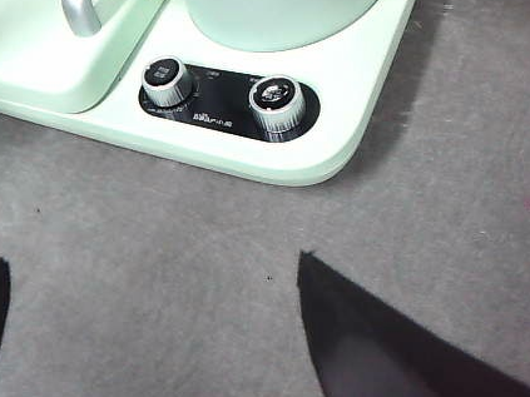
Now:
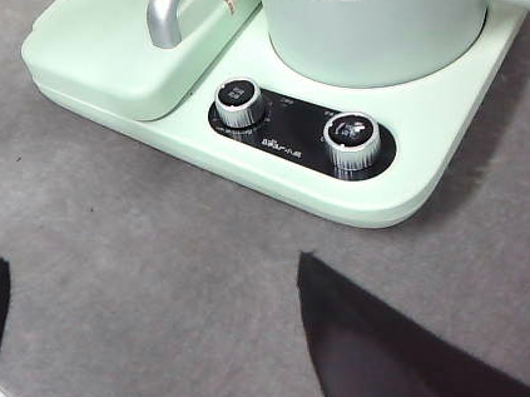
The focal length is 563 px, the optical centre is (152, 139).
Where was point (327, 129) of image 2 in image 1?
[252, 95]
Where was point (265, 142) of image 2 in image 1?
[196, 116]
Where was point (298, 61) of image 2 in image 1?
[219, 33]
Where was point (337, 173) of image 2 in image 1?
[268, 137]
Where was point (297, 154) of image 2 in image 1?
[228, 124]
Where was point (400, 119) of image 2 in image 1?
[320, 76]
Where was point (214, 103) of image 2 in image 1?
[142, 85]
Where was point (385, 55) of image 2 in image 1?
[298, 15]
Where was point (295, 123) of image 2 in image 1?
[222, 94]
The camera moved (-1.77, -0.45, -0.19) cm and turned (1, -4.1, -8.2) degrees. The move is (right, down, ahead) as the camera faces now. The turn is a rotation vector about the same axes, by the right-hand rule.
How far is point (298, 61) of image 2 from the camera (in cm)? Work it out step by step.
Match in image 1: (219, 33)
Lens distortion: small
With the camera's turn undone = (219, 33) rotated by (-1, 4.1, 8.2) degrees = (274, 56)
Disparity in x = 274 - 298 = -24 px
Pixels from centre = 274 - 152 = 122 px
Depth = (focal length · move right - pixels from centre · move ahead) / disparity = (563 · (-1.77) - 122 · (-0.19)) / (-24) = (-996.51 - (-23.18)) / (-24) = -973.33 / (-24) = 40.6 cm
